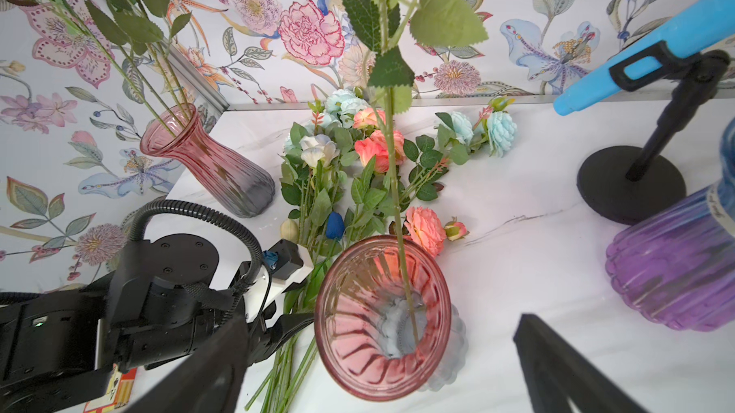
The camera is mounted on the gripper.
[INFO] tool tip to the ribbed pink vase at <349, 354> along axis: 5.9 centimetres.
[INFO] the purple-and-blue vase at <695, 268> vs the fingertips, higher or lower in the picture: Higher.
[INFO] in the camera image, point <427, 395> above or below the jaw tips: Below.
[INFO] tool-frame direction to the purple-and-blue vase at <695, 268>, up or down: Down.
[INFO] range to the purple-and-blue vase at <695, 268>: 23.7 centimetres.
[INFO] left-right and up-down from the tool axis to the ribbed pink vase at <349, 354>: 2.3 centimetres to the left and 9.9 centimetres down.
